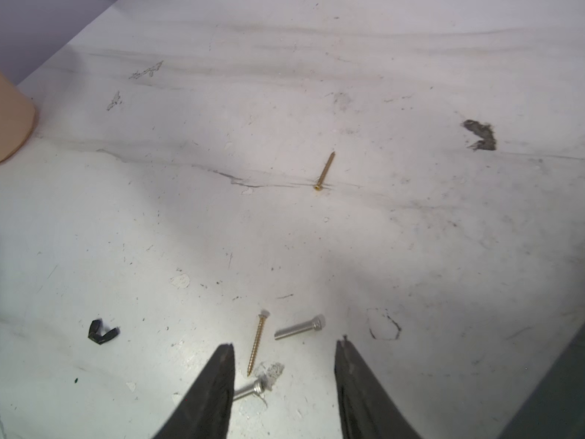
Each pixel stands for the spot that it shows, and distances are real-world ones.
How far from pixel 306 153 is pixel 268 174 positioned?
4.1 cm

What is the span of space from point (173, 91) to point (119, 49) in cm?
13.4

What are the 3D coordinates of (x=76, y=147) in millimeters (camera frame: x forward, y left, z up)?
(284, 256, 80)

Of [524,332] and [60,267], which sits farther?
[60,267]

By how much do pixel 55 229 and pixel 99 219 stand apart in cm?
5.3

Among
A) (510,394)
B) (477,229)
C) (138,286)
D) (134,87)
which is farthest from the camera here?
(134,87)

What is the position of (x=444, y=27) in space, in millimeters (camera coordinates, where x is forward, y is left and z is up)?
(257, -154, 183)

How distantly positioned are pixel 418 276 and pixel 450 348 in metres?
0.046

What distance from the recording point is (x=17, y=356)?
0.214 m

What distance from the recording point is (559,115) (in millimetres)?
211

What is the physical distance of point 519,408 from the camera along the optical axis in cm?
15.8

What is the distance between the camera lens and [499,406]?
0.160m

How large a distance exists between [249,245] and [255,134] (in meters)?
0.108

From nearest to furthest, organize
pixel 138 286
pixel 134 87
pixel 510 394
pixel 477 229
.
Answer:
pixel 510 394 < pixel 477 229 < pixel 138 286 < pixel 134 87

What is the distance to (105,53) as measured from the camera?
0.334m

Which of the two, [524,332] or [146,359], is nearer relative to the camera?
[524,332]

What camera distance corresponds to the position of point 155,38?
0.327 metres

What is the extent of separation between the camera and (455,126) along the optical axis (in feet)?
0.726

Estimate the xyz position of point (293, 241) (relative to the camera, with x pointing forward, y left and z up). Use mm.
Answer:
(210, -1, -16)

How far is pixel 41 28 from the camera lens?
1.161ft

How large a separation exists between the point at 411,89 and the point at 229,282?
0.234m

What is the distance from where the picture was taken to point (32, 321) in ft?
0.729

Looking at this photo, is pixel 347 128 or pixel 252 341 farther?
pixel 347 128
